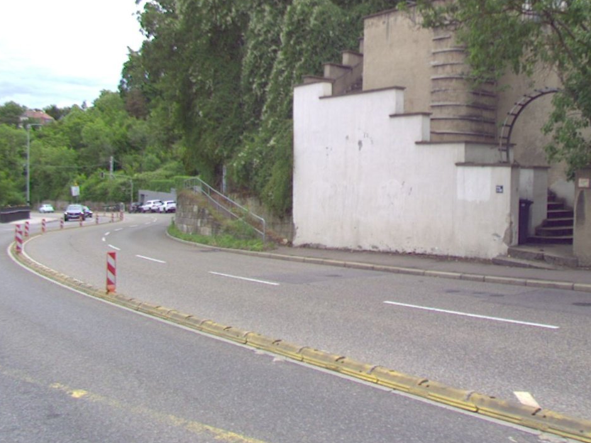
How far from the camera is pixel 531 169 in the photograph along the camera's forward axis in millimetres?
14066

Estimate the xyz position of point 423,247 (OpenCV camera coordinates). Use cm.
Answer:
(324, 65, 1560)

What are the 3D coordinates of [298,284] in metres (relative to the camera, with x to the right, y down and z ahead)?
(0.09, 1.15, 11.94)

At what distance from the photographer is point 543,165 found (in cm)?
1407

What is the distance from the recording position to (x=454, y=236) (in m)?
14.7

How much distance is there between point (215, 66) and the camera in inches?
1167

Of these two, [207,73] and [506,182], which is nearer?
[506,182]

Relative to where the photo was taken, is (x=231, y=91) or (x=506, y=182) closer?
(x=506, y=182)

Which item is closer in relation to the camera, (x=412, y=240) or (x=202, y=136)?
(x=412, y=240)

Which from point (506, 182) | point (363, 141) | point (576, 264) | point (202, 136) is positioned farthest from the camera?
point (202, 136)

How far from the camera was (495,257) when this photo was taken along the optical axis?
13.6 m

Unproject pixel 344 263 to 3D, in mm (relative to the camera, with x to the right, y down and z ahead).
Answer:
(1250, 1002, 15532)

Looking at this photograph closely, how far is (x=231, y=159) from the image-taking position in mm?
29515

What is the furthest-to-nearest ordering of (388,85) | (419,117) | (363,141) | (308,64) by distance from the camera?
(308,64) → (388,85) → (363,141) → (419,117)

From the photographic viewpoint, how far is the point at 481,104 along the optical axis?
55.4ft

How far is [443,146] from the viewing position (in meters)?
14.9

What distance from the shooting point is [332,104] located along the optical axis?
18842mm

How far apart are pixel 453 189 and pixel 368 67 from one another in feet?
22.7

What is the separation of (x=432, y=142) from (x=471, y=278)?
14.3 feet

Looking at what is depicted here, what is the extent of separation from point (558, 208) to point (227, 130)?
1754cm

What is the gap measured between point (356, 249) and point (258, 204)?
8115 millimetres

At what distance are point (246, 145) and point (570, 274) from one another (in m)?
19.5

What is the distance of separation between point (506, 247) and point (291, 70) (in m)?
14.4
